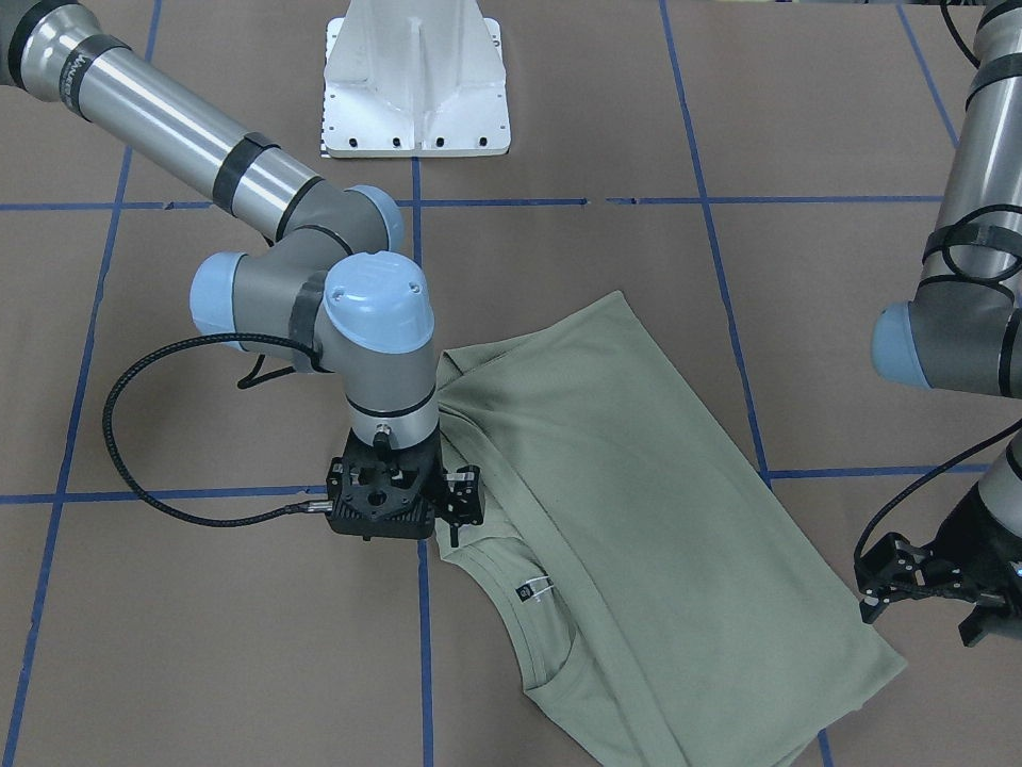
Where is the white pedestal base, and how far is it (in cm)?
(402, 77), 98.4 cm
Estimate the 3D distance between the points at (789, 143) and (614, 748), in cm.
85.6
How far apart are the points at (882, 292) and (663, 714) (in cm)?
61.7
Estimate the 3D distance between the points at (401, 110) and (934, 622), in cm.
90.9
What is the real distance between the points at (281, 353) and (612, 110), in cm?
73.7
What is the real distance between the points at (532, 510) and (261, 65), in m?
0.775
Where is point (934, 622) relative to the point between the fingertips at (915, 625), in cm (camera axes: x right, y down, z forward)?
9.1, 3.4, 11.7
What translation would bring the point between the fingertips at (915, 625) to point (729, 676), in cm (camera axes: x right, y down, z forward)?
-14.4, 7.6, 7.5
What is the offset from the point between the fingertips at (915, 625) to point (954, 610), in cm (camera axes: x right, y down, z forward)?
12.2, 2.5, 13.0
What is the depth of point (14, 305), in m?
0.911
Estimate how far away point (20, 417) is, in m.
0.848
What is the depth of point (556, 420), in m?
0.866
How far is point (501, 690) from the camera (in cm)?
75.0
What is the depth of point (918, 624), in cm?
79.3
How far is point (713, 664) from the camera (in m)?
0.757
